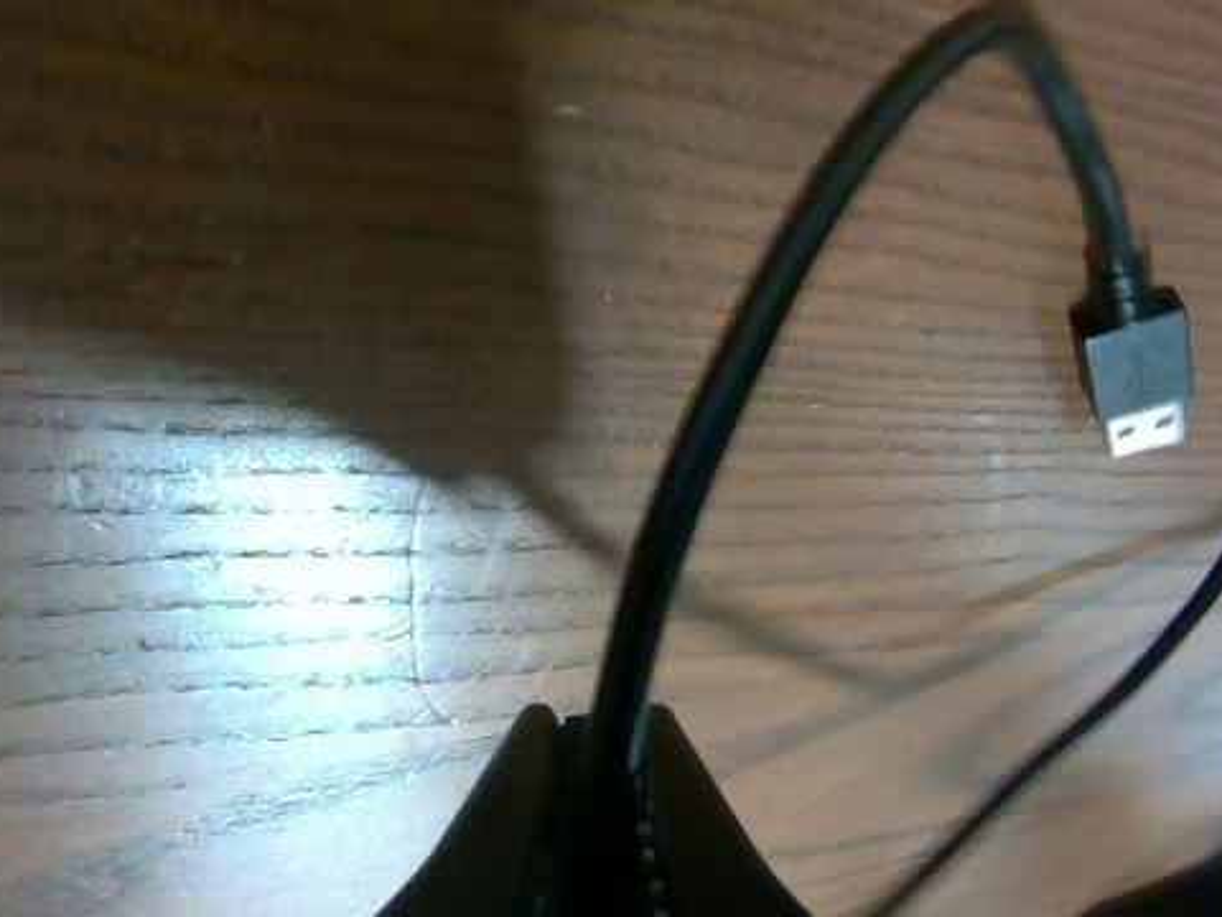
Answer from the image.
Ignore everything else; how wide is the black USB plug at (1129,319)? I'd put it at 1.9 cm.
